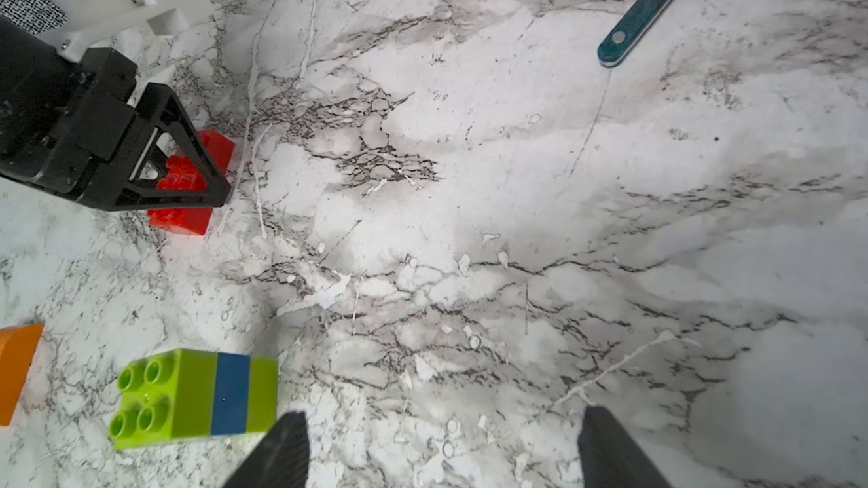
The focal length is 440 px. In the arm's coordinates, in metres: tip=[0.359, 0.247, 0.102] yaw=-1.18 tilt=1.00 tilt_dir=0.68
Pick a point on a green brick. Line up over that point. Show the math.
Green brick: at (165, 384)
Going straight down, the gripper lands at: (537, 438)
Error right in the picture ≈ -0.135 m
Error up in the picture ≈ 0.017 m
Picture right, in the arm's axes = (cos(yaw), sin(yaw)) = (cos(-1.18), sin(-1.18)) = (0.381, -0.925)
Picture up, in the arm's axes = (-sin(yaw), cos(yaw)) = (0.925, 0.381)
Move = error right × picture right + error up × picture up = -0.135 × (0.381, -0.925) + 0.017 × (0.925, 0.381) = (-0.036, 0.131) m
New position = tip + move = (0.359, 0.247) + (-0.036, 0.131) = (0.323, 0.378) m
Length of the move = √((-0.036)² + 0.131²) = 0.136 m
Lined up before the move (within 0.02 m)? 0.136 ≥ 0.02, so no
